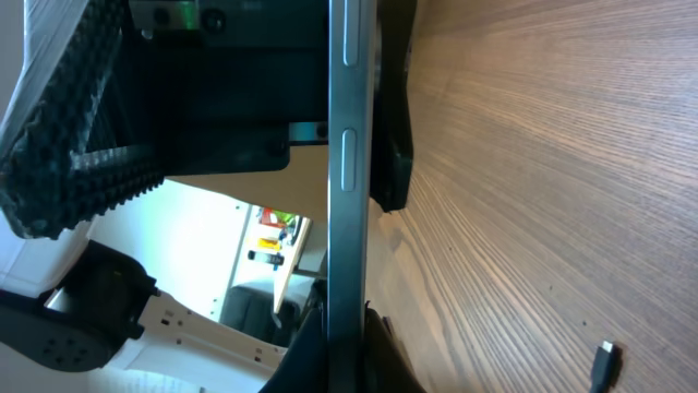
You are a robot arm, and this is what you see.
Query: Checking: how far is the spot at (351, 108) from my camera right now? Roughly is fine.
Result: 0.06 m
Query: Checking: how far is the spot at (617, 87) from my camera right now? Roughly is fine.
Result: 0.29 m
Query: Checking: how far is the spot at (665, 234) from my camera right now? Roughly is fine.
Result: 0.24 m
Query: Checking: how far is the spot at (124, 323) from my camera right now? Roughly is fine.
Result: 0.31 m
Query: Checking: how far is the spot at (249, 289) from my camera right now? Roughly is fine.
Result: 2.75 m
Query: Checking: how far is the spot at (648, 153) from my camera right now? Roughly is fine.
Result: 0.26 m
